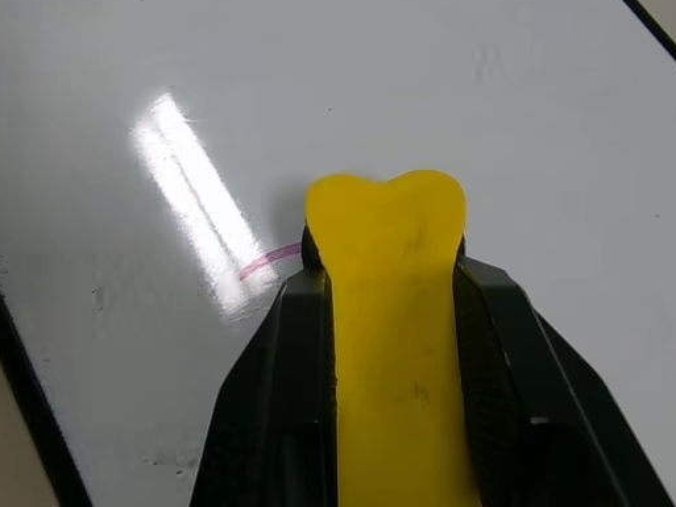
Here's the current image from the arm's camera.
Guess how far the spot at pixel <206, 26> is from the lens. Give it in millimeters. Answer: 124
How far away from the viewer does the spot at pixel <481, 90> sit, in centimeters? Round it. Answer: 14
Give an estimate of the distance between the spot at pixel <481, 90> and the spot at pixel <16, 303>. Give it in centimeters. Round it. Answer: 12
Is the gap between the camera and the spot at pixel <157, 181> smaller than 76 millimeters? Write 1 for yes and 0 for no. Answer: 0
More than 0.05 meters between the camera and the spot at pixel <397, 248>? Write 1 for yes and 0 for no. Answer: 1
